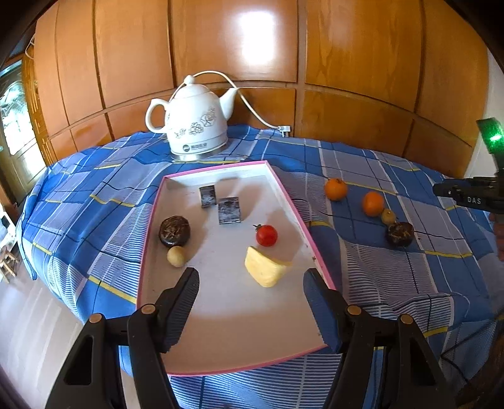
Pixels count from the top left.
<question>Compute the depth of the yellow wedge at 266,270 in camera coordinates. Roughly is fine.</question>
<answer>around 18 centimeters</answer>
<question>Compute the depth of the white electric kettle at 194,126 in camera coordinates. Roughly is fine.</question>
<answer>around 37 centimeters</answer>
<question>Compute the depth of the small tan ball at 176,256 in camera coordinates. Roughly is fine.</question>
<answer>around 20 centimeters</answer>
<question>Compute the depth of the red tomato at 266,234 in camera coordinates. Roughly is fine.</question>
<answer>around 22 centimeters</answer>
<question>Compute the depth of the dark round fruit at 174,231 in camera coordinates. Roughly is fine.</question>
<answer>around 23 centimeters</answer>
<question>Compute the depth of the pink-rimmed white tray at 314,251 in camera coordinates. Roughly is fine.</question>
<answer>around 20 centimeters</answer>
